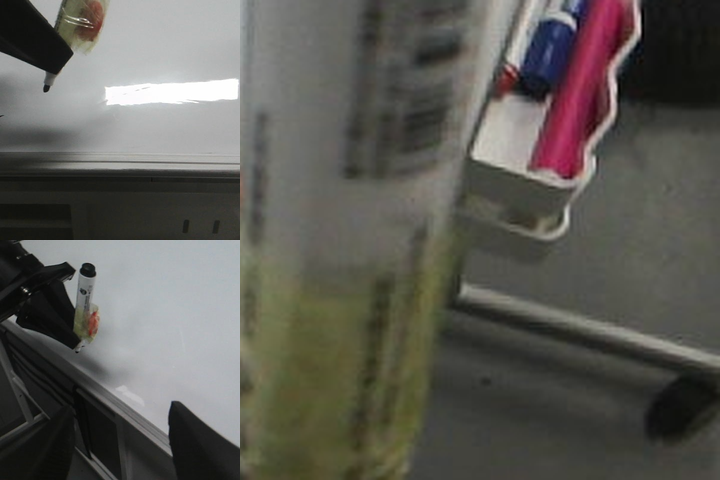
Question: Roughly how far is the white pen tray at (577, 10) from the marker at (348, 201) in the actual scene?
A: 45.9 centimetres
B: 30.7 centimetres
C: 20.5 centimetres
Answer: A: 45.9 centimetres

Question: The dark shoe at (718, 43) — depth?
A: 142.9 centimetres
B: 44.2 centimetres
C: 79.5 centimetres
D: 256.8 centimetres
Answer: A: 142.9 centimetres

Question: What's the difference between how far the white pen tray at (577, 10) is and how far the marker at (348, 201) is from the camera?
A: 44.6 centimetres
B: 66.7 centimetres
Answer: A: 44.6 centimetres

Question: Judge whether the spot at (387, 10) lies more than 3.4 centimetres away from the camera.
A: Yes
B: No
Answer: A: Yes

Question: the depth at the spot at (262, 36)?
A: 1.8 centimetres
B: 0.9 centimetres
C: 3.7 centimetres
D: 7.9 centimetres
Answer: D: 7.9 centimetres

